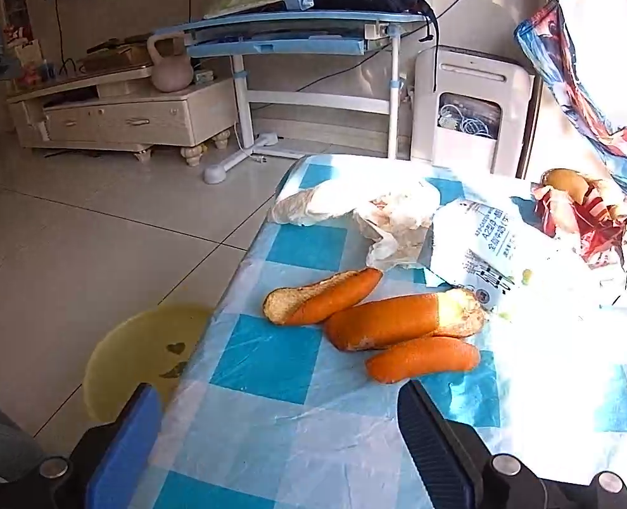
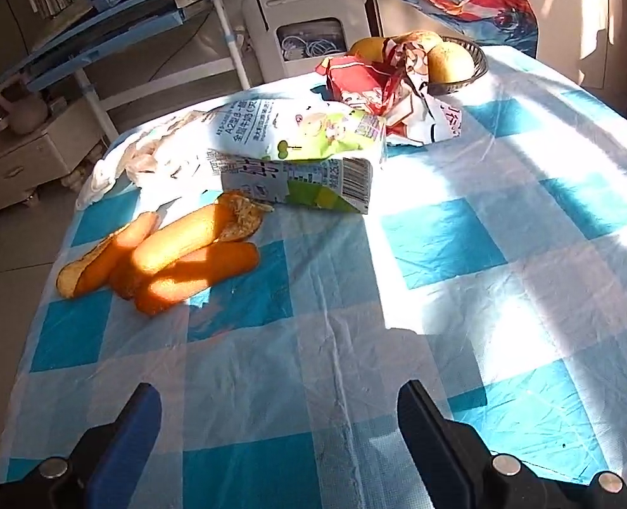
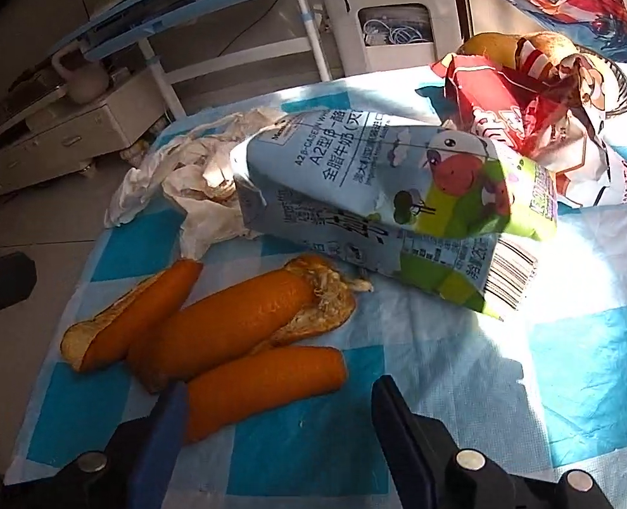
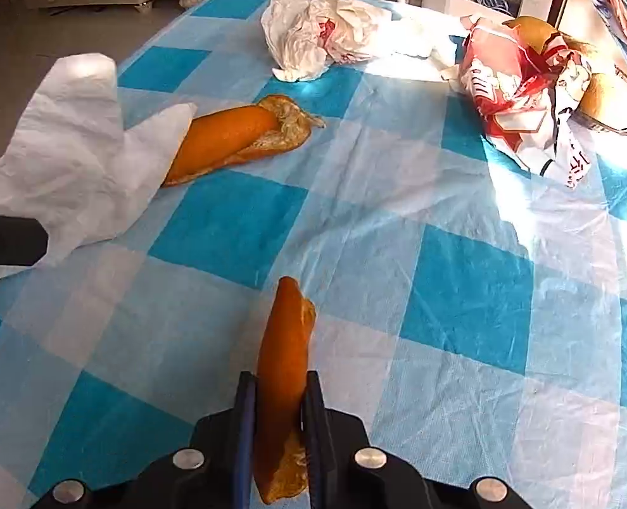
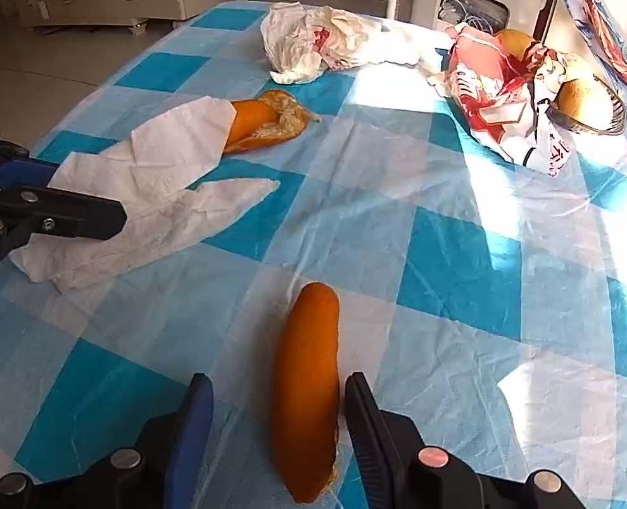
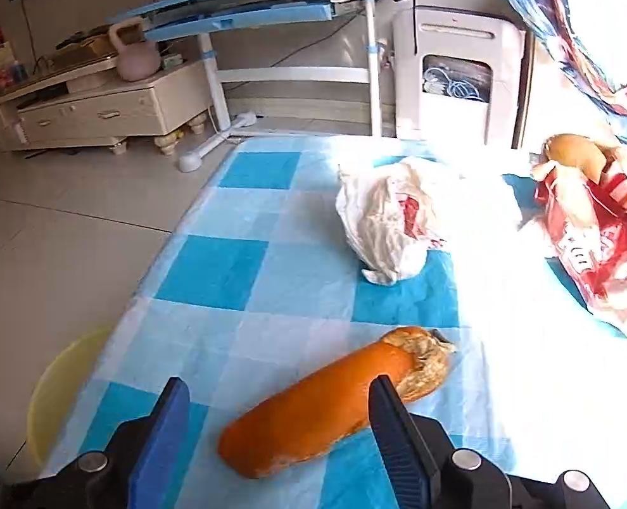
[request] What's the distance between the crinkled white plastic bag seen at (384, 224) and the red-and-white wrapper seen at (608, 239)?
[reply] About 14.2 centimeters, straight-line.
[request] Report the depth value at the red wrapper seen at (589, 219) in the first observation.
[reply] The red wrapper seen at (589, 219) in the first observation sits about 29.6 centimeters away.
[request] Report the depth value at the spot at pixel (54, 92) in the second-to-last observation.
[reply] Close to 112.0 centimeters.
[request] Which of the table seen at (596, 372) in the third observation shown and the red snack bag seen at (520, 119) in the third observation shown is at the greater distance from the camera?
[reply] The red snack bag, it's more distant.
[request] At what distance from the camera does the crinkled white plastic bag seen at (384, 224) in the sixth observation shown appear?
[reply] That's 20.8 centimeters.
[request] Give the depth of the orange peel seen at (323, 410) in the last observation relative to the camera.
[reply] Depth: 13.8 centimeters.
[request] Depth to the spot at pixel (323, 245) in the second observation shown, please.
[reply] Looks like 21.3 centimeters.
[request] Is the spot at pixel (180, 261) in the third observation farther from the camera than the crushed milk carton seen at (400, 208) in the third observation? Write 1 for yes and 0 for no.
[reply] 1
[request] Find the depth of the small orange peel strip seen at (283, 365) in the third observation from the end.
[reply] I'd estimate 11.0 centimeters.
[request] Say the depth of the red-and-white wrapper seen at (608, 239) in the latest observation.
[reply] The depth is 18.4 centimeters.
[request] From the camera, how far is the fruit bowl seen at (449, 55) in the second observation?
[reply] Roughly 31.5 centimeters.
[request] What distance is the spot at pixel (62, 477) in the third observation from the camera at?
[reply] Roughly 5.7 centimeters from the viewpoint.
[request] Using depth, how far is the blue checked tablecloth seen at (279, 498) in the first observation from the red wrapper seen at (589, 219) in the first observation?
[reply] Close to 34.3 centimeters.
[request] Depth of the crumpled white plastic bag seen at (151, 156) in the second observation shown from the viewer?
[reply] Roughly 26.2 centimeters from the viewpoint.
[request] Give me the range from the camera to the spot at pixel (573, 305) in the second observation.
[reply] Approximately 15.6 centimeters.
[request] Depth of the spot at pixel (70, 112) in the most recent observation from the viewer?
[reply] 141.6 centimeters.
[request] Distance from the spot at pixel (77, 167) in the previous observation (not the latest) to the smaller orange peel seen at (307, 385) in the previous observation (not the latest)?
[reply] Estimated: 12.9 centimeters.
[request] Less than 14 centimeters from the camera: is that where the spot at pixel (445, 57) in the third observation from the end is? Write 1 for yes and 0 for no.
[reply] 0
